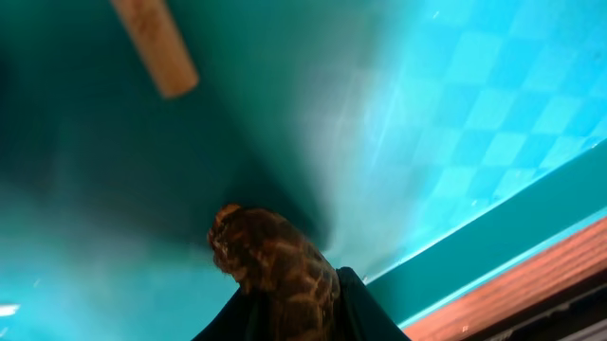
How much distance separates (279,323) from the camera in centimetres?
6.6

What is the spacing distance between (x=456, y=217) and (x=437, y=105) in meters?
0.047

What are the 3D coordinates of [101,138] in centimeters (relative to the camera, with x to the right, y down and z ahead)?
(-4.4, -0.7, 6.6)

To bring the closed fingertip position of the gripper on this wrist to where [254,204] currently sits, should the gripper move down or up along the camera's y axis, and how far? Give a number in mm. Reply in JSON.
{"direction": "up", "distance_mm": 25}

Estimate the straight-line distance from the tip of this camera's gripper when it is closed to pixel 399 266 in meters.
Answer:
0.043

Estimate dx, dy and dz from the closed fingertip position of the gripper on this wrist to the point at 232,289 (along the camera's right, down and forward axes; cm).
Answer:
(-2.2, 0.4, 0.4)

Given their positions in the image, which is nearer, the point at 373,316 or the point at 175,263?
the point at 373,316

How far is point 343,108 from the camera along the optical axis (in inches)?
2.95

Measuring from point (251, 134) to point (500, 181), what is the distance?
0.084 m

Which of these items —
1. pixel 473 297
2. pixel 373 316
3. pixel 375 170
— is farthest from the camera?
pixel 473 297

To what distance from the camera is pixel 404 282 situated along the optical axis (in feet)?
0.379

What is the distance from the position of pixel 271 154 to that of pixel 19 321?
9.0 cm

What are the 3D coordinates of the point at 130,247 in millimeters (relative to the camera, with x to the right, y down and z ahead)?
(-48, 21, 84)

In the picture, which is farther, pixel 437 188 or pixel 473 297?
pixel 473 297

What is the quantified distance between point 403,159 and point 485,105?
0.026 m

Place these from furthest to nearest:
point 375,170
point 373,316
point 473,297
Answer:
point 473,297
point 375,170
point 373,316

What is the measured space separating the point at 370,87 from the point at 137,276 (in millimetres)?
84

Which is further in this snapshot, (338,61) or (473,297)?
(473,297)

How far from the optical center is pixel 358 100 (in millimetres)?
75

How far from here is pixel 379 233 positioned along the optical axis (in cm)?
10.4

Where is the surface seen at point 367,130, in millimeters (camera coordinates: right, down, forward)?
(16, -11, 80)

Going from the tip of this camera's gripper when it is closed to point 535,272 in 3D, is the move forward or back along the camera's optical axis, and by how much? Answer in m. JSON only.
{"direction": "forward", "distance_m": 0.050}

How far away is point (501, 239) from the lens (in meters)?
0.107

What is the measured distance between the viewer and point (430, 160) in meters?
0.090

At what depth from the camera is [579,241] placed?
13.8cm

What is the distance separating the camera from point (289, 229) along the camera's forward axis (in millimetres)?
77

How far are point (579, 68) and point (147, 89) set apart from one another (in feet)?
0.361
